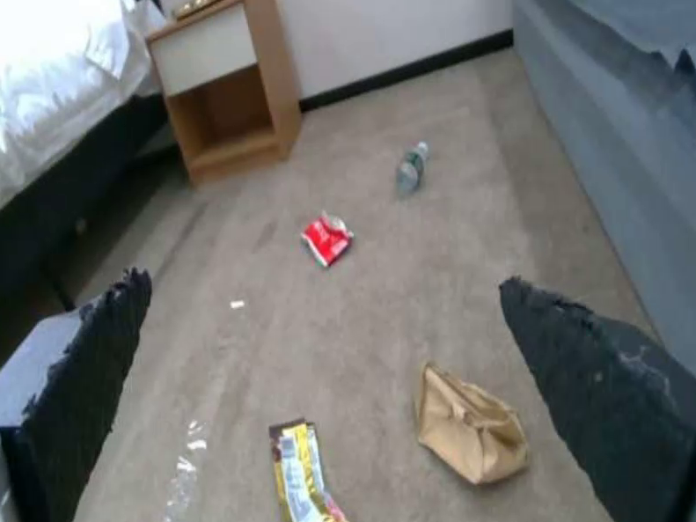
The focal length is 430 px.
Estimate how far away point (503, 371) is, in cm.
67.1
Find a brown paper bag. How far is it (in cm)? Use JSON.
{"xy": [472, 424], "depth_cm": 56.2}
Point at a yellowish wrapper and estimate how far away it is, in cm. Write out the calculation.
Location: (306, 481)
Edge pixels: (277, 490), (323, 474)
Size in pixels = √((323 − 277)² + (490 − 474)²) = 49 px
Physical size ≈ 7.1 cm
Distance = focal length × physical size / size in pixels = 430 × 7.1 / 49 = 62.3 cm
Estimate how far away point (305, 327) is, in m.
0.907
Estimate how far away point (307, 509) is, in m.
0.593
